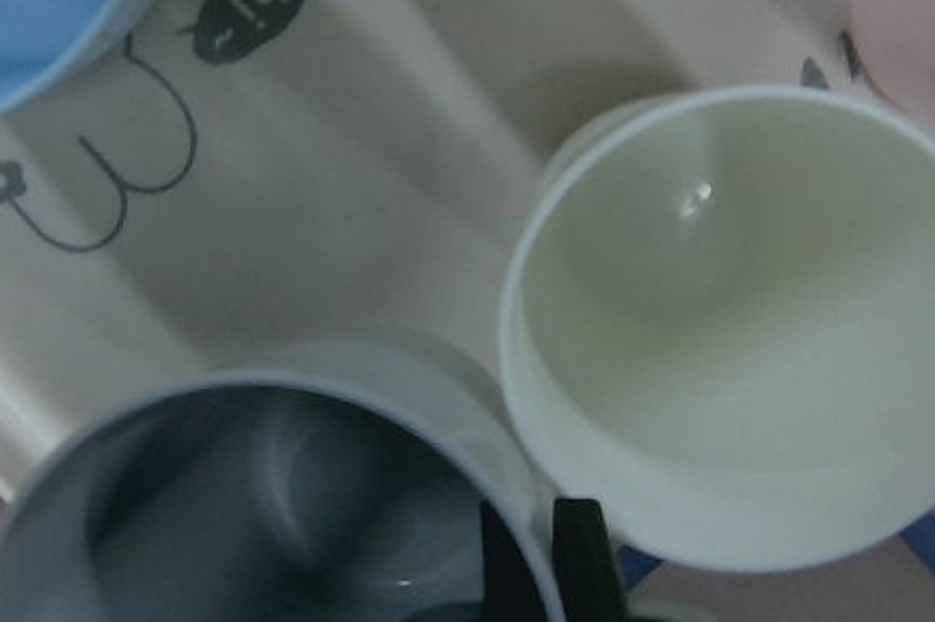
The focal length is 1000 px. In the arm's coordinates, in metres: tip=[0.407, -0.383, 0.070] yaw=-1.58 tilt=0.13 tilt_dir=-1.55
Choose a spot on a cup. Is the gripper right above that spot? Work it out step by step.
Cup: pixel (763, 305)
Spot straight below the gripper: (481, 428)
Error right in the image ≈ 0.059 m
Error up in the image ≈ 0.030 m
Image right, in the arm's axes = (cos(yaw), sin(yaw)) = (cos(-1.58), sin(-1.58)) = (-0.009, -1.000)
Image up, in the arm's axes = (-sin(yaw), cos(yaw)) = (1.000, -0.009)
Move = error right · image right + error up · image up = 0.059 · (-0.009, -1.000) + 0.030 · (1.000, -0.009) = (0.029, -0.059) m
Goal = tip + move = (0.407, -0.383) + (0.029, -0.059) = (0.436, -0.442) m
Distance to move = √(0.029² + (-0.059)²) = 0.066 m
Lined up (within 0.02 m)? 0.066 ≥ 0.02, so no
